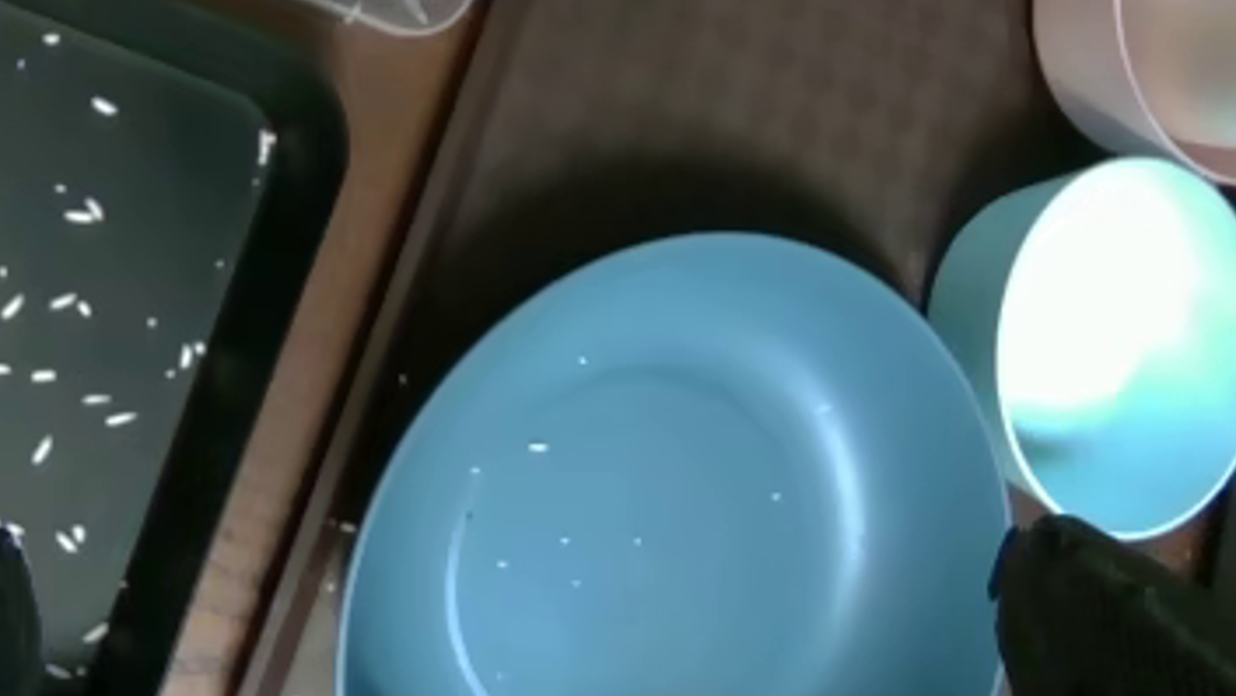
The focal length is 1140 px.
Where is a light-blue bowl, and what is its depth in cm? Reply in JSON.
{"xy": [1097, 299], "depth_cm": 39.3}
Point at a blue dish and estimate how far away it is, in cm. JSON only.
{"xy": [667, 606], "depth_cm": 33.6}
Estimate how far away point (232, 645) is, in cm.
29.5
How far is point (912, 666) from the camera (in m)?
0.337
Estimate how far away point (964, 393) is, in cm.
32.5
